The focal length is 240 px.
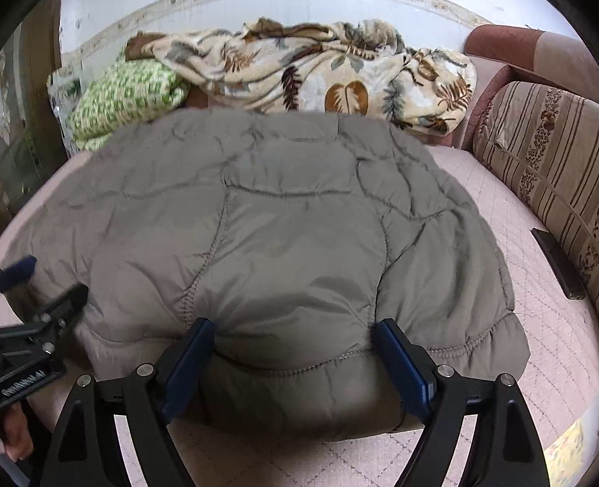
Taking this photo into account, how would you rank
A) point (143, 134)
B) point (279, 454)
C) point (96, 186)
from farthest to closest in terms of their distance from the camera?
point (143, 134) > point (96, 186) > point (279, 454)

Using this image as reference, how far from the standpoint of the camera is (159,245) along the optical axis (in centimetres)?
11.3

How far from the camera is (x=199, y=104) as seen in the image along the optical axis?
56.1cm

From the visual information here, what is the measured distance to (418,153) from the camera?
0.796ft

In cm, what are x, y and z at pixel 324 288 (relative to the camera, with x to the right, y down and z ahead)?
(1.1, 2.1, 10.8)

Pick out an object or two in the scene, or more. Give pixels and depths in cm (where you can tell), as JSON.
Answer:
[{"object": "jacket", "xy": [291, 228], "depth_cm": 12.4}, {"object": "striped sofa cushion", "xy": [553, 154]}]

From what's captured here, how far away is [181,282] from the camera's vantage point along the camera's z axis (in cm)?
10.3

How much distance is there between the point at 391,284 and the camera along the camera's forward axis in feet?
0.382

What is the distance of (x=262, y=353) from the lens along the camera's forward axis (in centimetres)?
9.3

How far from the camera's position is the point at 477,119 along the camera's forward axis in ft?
1.658

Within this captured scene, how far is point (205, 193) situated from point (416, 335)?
141mm

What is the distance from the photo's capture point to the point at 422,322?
0.102 m

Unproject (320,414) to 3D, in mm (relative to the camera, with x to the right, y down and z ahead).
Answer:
(9, 72, 82)

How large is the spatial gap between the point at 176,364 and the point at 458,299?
0.138m

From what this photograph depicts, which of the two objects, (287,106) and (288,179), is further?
(287,106)

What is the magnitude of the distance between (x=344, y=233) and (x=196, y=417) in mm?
124

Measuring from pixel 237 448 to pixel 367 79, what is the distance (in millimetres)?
693

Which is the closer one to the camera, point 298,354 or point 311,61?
point 298,354
